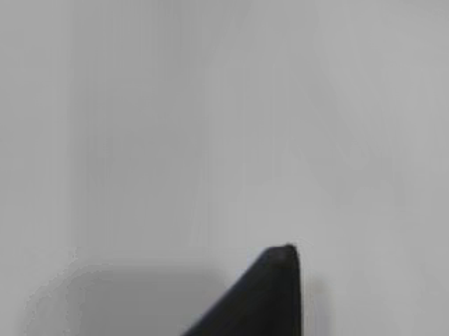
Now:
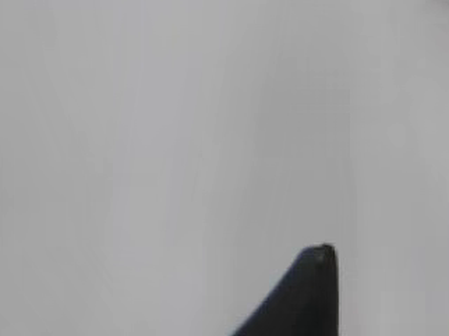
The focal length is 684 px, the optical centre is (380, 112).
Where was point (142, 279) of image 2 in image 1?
[31, 253]
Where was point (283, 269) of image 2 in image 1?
[188, 221]
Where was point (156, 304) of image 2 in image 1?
[51, 279]
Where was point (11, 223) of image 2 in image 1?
out of view
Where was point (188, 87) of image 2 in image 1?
[53, 30]
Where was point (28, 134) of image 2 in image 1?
out of view
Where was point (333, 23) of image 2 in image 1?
out of view
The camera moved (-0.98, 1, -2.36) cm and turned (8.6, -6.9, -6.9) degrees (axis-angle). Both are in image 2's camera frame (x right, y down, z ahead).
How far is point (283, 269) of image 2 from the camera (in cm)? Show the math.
Same point in image 1: (188, 221)
Lens distortion: small
Without the rotation = (188, 221) rotated by (-8.6, 6.9, 6.9) degrees = (252, 305)
Shift in y = 305 - 269 = 36 px
Pixels from centre = 305 - 112 = 193 px
Depth = (focal length * move down - pixels from centre * move ahead) / shift = (684 * 1 - 193 * (-2.36)) / 36 = (684 - (-455.48)) / 36 = 1139.48 / 36 = 31.7 cm
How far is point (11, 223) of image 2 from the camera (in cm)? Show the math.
Same point in image 1: out of view, so can't triangulate
Estimated depth ≈ 34.1 cm
